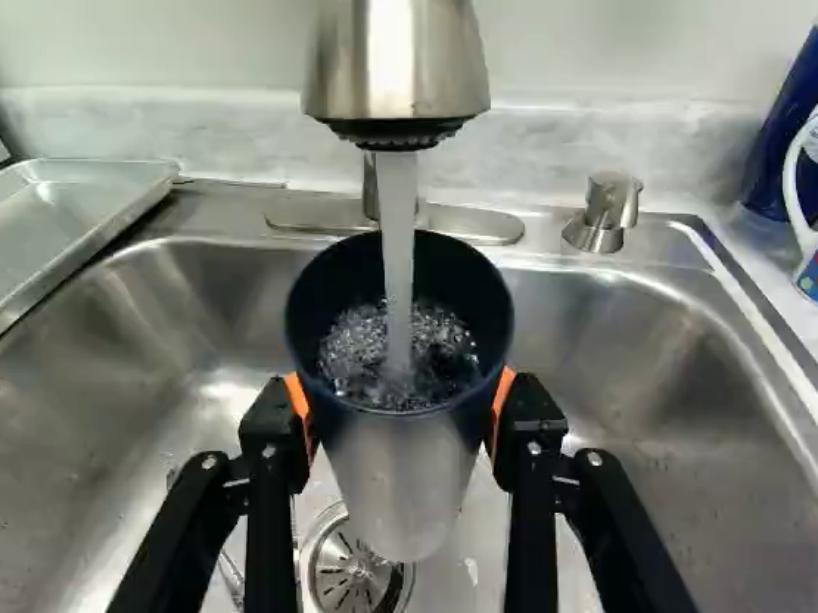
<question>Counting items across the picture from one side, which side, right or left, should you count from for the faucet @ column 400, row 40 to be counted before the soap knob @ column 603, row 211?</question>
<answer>left</answer>
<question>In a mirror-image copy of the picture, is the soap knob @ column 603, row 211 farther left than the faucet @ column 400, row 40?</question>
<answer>yes</answer>
